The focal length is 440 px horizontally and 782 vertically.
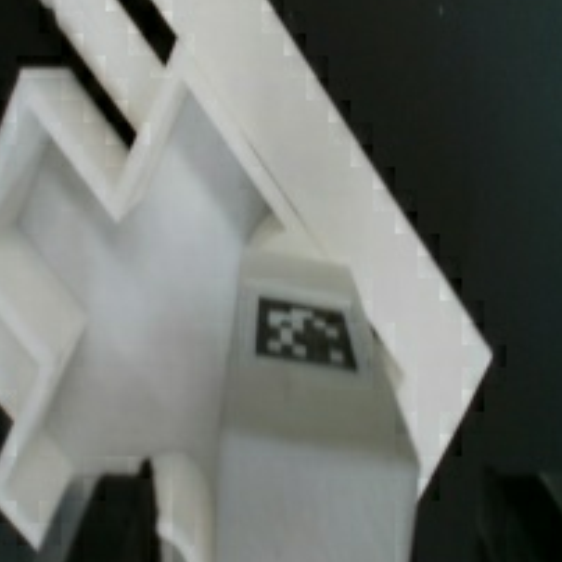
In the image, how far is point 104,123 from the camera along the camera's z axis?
14.4 centimetres

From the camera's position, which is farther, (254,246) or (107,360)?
(107,360)

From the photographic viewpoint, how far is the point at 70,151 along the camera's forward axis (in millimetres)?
121

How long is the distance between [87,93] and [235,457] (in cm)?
11.1

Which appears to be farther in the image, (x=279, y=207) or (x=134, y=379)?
(x=134, y=379)

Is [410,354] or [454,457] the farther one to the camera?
[454,457]

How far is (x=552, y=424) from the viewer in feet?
0.554

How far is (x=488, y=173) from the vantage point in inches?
6.07

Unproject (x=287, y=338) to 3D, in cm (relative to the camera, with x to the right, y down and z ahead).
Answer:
(0.1, 0.6, 8.6)

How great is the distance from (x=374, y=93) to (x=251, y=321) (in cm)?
8.2

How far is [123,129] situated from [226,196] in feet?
0.121

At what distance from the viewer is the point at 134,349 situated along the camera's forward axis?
0.155 m

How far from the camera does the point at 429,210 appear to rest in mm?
155

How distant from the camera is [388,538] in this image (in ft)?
0.217

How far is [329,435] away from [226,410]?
1.6 cm

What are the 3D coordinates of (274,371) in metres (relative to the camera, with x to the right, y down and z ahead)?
(-0.001, 0.009, 0.077)

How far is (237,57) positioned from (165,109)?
2.1cm

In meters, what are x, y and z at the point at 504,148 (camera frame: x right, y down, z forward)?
(0.078, -0.026, 0.153)

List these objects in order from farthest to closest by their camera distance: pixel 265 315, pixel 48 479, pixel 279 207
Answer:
pixel 48 479 → pixel 279 207 → pixel 265 315

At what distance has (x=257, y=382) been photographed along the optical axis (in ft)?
0.241

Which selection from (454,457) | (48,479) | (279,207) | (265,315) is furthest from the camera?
(454,457)

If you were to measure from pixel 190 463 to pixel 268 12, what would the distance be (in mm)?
93

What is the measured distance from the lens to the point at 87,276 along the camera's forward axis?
151 mm
